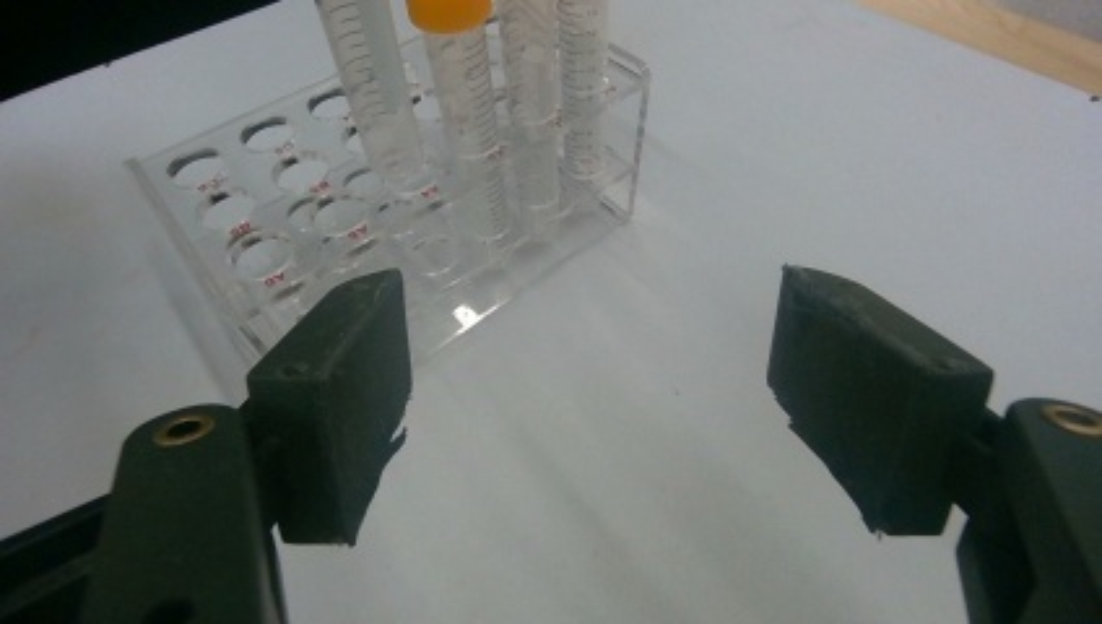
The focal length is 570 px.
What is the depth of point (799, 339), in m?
0.091
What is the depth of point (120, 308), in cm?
23.1
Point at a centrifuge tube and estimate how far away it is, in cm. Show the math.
Location: (586, 45)
Edges: (562, 89), (604, 89)
Size in pixels = 604 - 562 = 42 px
Actual size ≈ 1.4 cm
Depth = focal length × actual size / size in pixels = 570 × 1.4 / 42 = 19.0 cm
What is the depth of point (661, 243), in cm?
24.2
